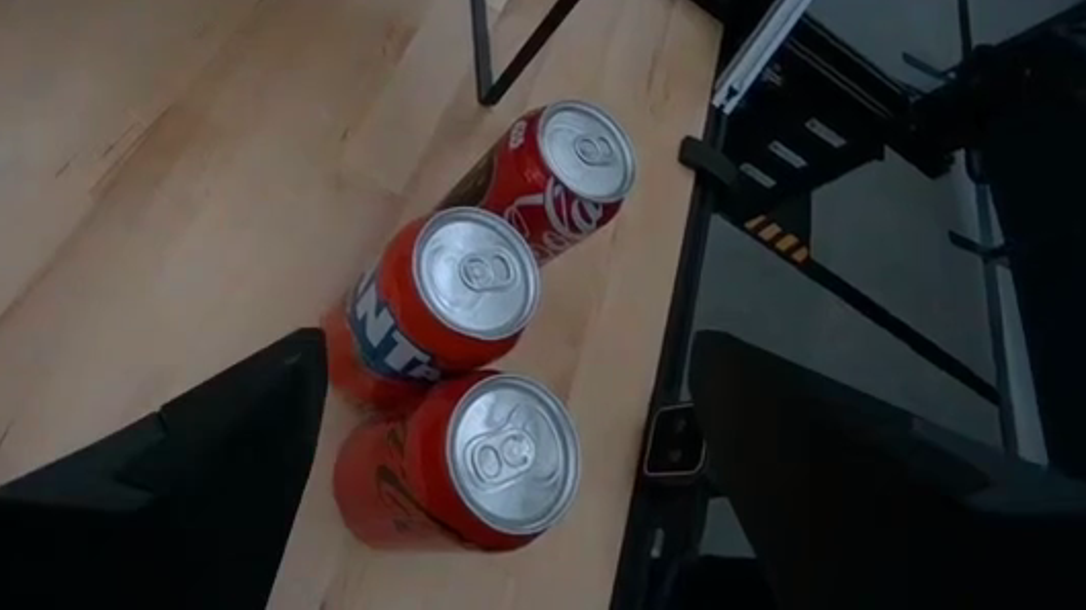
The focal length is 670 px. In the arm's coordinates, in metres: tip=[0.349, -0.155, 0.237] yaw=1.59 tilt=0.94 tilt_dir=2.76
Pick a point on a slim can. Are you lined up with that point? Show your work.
Slim can: pixel (433, 314)
Going straight down, the gripper lands at: (233, 513)
Gap right in the image ≈ 0.039 m
Gap up in the image ≈ 0.057 m
Image right, in the arm's axes = (cos(yaw), sin(yaw)) = (cos(1.59), sin(1.59)) = (-0.019, 1.000)
Image up, in the arm's axes = (-sin(yaw), cos(yaw)) = (-1.000, -0.019)
Move = gap right × image right + gap up × image up = 0.039 × (-0.019, 1.000) + 0.057 × (-1.000, -0.019) = (-0.058, 0.038) m
New position = tip + move = (0.349, -0.155) + (-0.058, 0.038) = (0.291, -0.117) m
Distance to move = √((-0.058)² + 0.038²) = 0.069 m
Lined up (within 0.02 m)? 0.069 ≥ 0.02, so no
